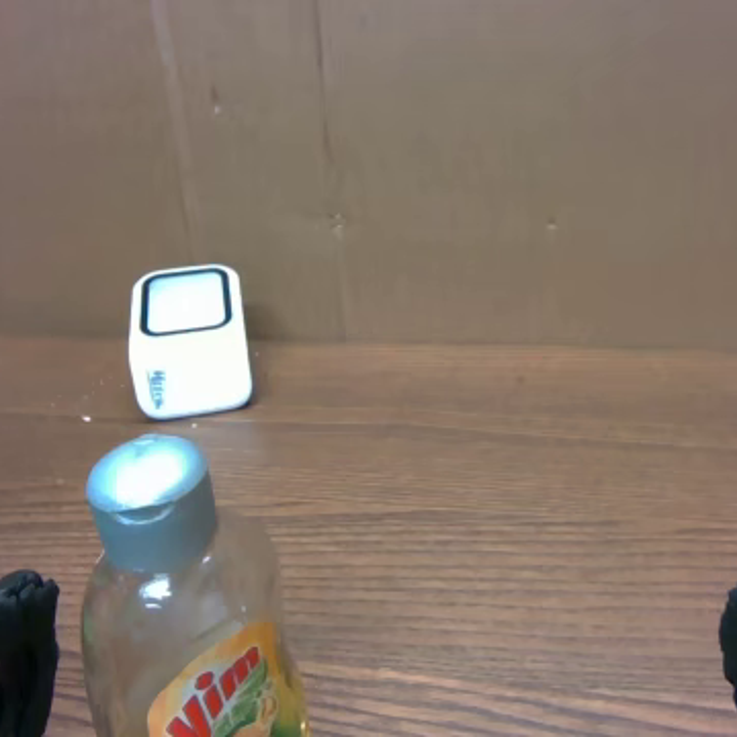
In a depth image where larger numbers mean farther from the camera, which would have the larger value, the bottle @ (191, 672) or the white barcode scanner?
the white barcode scanner
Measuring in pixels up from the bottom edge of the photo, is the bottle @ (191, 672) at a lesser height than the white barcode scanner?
yes
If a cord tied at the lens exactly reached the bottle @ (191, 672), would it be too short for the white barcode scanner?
yes
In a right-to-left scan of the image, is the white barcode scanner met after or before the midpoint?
after
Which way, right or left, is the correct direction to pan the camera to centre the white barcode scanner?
left
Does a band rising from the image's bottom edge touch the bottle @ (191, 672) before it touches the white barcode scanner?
yes
